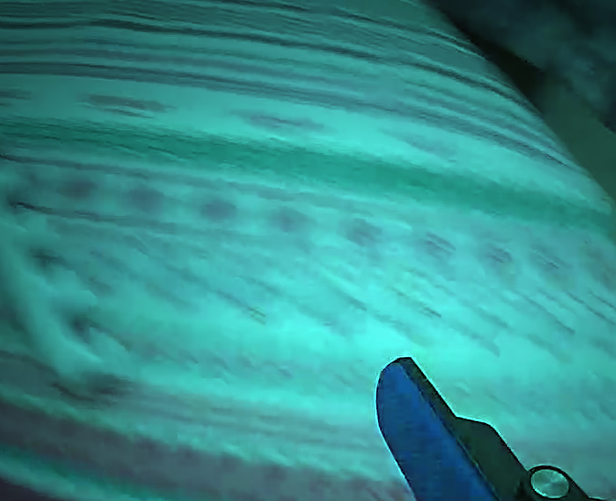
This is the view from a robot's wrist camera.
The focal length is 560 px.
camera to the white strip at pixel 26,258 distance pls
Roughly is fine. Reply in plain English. It's roughly 8 in from the lens.
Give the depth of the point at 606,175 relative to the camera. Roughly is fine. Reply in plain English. It's 23 in away.
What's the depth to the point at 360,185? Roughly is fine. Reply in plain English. About 9 in.
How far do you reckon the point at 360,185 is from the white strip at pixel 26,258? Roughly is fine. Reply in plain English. Roughly 5 in.
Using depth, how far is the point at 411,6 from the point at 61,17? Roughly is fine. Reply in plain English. Somewhere around 8 in.
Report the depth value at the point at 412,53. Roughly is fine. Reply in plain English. 11 in.
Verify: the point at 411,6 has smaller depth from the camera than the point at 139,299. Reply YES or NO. NO
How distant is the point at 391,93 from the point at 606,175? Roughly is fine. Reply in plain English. Best guess: 17 in.
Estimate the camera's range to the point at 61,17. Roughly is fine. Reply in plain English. The depth is 10 in.
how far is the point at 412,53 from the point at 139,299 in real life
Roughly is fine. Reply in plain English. 7 in
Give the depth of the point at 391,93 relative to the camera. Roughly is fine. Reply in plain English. Estimated at 10 in.
